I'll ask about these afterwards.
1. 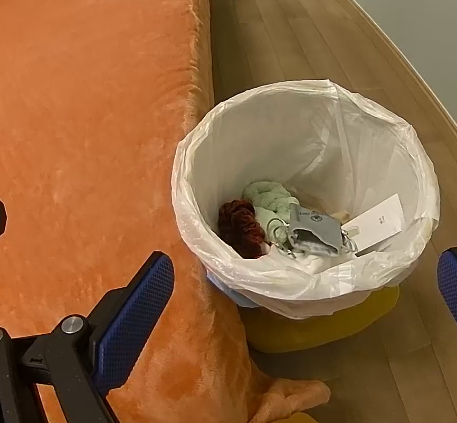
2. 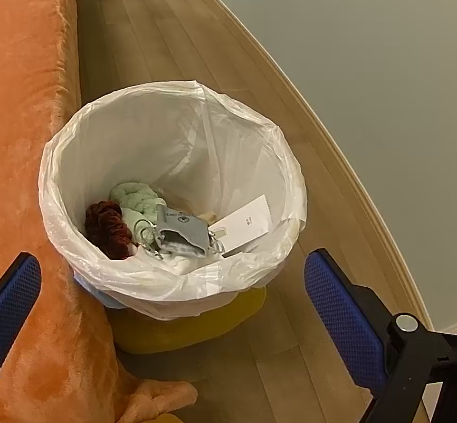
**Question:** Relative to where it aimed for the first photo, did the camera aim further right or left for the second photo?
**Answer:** Right

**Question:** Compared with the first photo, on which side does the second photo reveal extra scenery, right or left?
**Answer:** Right

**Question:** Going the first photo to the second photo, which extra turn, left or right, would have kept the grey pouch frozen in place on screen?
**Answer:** Left

